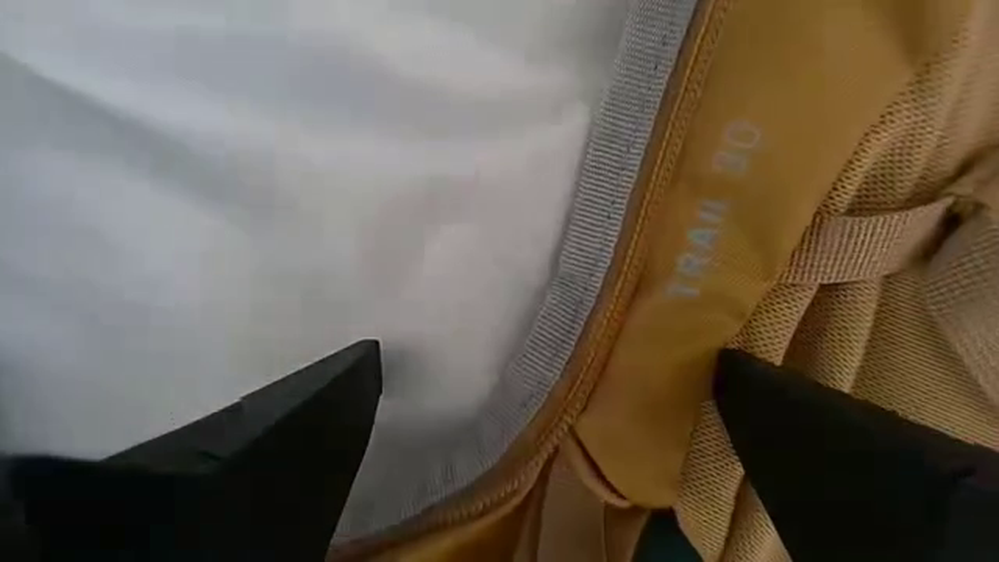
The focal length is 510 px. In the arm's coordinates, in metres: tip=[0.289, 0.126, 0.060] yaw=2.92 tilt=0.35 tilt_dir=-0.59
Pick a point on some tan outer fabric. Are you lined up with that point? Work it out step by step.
Tan outer fabric: pixel (812, 186)
Going straight down, the gripper lands at: (550, 373)
Gap right in the image ~ 0.046 m
Gap up in the image ~ 0.040 m
Image right, in the arm's axes = (cos(yaw), sin(yaw)) = (cos(2.92), sin(2.92)) = (-0.976, 0.220)
Image up, in the arm's axes = (-sin(yaw), cos(yaw)) = (-0.220, -0.976)
Move = gap right * image right + gap up * image up = 0.046 * (-0.976, 0.220) + 0.040 * (-0.220, -0.976) = (-0.054, -0.029) m
Goal = tip + move = (0.289, 0.126) + (-0.054, -0.029) = (0.235, 0.097) m
Length of the move = sqrt((-0.054)**2 + (-0.029)**2) = 0.061 m
Lined up (within 0.02 m)? 0.061 >= 0.02, so no
